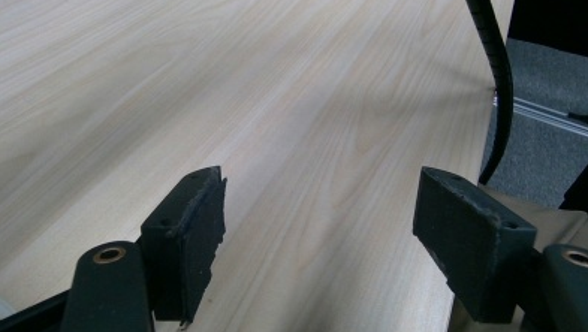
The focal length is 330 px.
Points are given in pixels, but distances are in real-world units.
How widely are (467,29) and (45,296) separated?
1.177ft

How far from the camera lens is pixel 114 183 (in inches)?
7.06

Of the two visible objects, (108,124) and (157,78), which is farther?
(157,78)

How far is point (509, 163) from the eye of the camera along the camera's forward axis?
1.002m

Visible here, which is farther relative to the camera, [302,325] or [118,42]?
[118,42]

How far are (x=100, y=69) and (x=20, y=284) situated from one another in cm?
15.7

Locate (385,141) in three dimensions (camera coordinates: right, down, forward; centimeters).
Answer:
(5.8, -1.6, 20.7)

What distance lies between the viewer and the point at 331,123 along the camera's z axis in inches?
8.46

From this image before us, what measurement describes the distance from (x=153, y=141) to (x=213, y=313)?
11.1cm

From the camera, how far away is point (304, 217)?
0.563 feet

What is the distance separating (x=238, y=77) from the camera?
24.0 cm

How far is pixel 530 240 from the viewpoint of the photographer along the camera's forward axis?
2.65 inches

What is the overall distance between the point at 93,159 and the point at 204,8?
18.1cm

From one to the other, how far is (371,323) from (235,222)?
8.1 centimetres

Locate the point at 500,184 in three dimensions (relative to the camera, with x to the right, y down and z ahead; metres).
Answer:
(0.609, 0.055, 0.957)

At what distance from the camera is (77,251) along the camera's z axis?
0.155 meters

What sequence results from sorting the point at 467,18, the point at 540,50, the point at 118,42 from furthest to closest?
1. the point at 540,50
2. the point at 467,18
3. the point at 118,42

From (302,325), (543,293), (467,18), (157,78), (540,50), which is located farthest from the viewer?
(540,50)

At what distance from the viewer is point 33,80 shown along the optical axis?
0.228m

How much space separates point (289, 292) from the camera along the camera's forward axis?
0.148 meters

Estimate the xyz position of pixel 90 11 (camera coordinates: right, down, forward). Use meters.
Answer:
(-0.180, -0.137, 0.285)

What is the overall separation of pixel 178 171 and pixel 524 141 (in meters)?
1.198

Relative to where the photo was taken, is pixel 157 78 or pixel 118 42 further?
pixel 118 42
